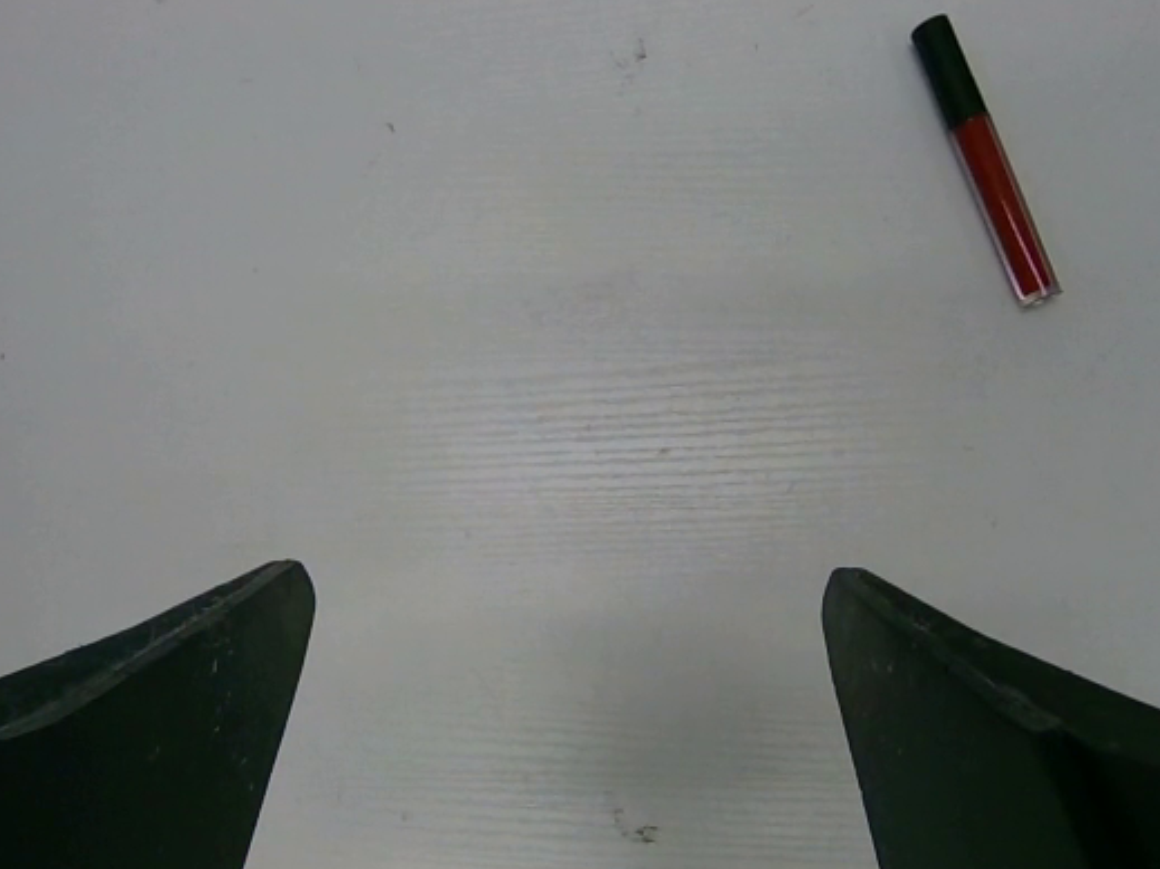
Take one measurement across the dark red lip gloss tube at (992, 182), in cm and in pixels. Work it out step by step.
Actual size ≈ 10.2 cm
Endpoints: (926, 20), (1041, 299)
Size in pixels = √((1041 − 926)² + (299 − 20)²) = 302 px
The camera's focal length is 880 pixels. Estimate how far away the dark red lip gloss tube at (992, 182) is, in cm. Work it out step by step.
Distance = focal length × actual size / size in pixels = 880 × 10.2 / 302 = 29.7 cm
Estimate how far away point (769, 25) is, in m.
0.31
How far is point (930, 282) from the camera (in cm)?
29.5
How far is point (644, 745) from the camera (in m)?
0.29
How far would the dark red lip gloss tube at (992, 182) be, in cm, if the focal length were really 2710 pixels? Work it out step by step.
Distance = focal length × actual size / size in pixels = 2710 × 10.2 / 302 = 91.5 cm
